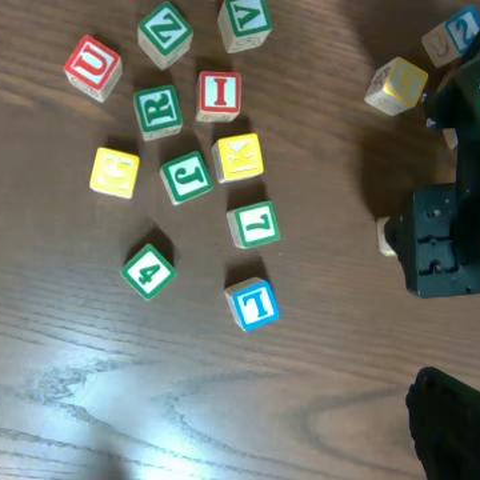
Say someone nudges the yellow block at (115, 167) straight toward the middle of the picture. Would it slide right or left? Answer in JSON. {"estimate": "right"}
For the yellow block at (115, 167) to switch to the other side of the gripper, must it move right or left in the camera's view? Answer in JSON. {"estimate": "right"}
